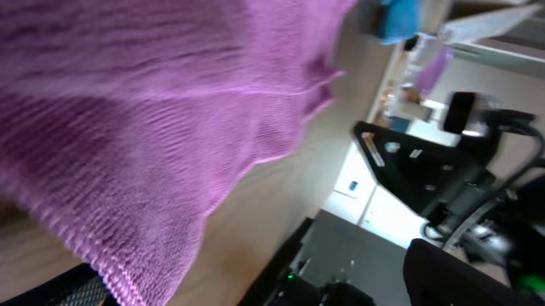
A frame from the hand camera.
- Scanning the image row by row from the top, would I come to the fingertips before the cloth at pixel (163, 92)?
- no
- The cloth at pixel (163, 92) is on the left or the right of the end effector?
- left
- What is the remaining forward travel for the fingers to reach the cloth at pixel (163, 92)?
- roughly 1.0 in
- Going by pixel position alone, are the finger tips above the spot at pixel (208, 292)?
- yes
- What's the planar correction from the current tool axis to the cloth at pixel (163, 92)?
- left: 1.5 in; up: 1.9 in
